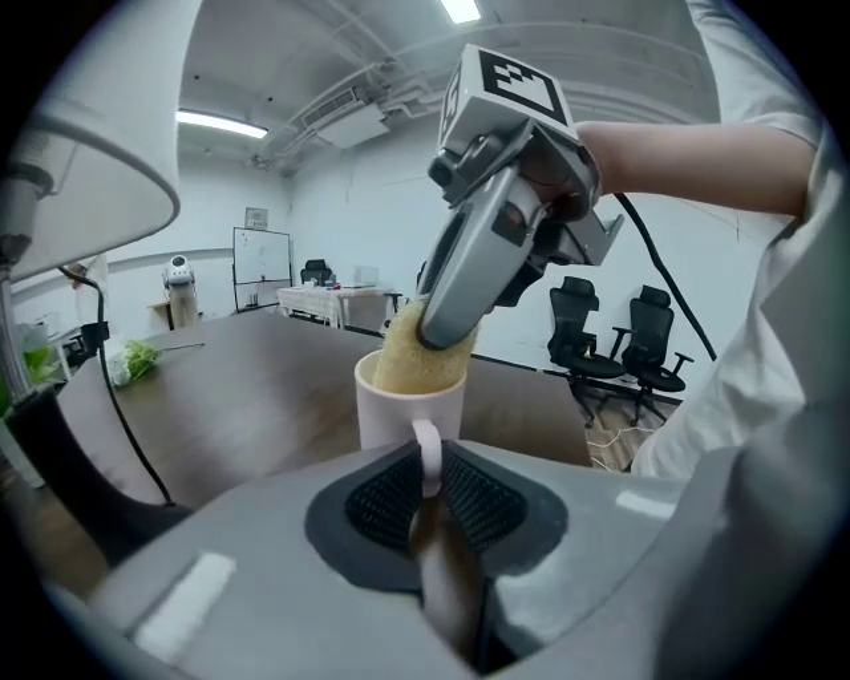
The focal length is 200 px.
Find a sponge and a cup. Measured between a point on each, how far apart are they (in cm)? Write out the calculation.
Sponge: at (408, 369), depth ≈ 11.5 cm
Cup: at (388, 416), depth ≈ 11.7 cm
Gap in the image plane ≈ 3.2 cm
Depth gap = 11.7 - 11.5 = 0.2 cm
Total distance = sqrt(gap in the image plane^2 + depth gap^2) = sqrt(3.2^2 + 0.2^2) = 3.2 cm
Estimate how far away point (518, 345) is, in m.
2.15
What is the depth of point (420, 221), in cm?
217.2
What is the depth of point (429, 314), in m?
0.10
